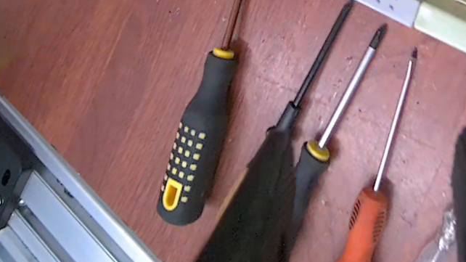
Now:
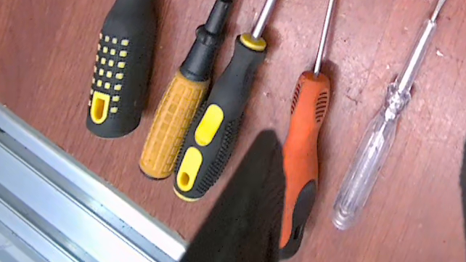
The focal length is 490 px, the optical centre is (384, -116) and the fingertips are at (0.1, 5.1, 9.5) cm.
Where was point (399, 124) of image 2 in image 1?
[451, 254]
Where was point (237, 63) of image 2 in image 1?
[302, 170]
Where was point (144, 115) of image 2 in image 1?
[208, 204]
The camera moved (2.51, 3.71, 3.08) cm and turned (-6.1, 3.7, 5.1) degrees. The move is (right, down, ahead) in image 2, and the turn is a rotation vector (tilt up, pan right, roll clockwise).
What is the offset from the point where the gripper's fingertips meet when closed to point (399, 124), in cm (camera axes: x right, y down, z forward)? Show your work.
Same point in image 1: (451, 254)
Lens distortion: small, but non-square pixels can throw off triangulation
Depth by eye ~ 24.8 cm
Right of the camera ~ 0.7 cm
Down from the camera ~ 11.4 cm
Offset = (right, down, depth) - fingertips = (0.7, 11.4, 24.8) - (0.1, 5.1, 9.5) = (0.6, 6.3, 15.3) cm
Is that point where the fingertips would close? no
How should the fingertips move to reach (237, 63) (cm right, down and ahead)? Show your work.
Same point in image 1: (302, 170)
Lens distortion: small
Without the rotation = (302, 170) rotated by (6.1, -3.7, -5.1) degrees = (297, 114)
Disparity in x = 297 - 237 = 60 px
Pixels from centre = 297 - 384 = -87 px
Depth = (focal length * move right - pixels from centre * move ahead) / disparity = (490 * 2.51 - (-87) * 3.08) / 60 = (1229.9 - (-267.96)) / 60 = 1497.86 / 60 = 25.0 cm
Right of the camera ~ -7.5 cm
Down from the camera ~ 8.5 cm
Offset = (right, down, depth) - fingertips = (-7.5, 8.5, 25.0) - (0.1, 5.1, 9.5) = (-7.6, 3.4, 15.5) cm
Is that point where the fingertips would close? no
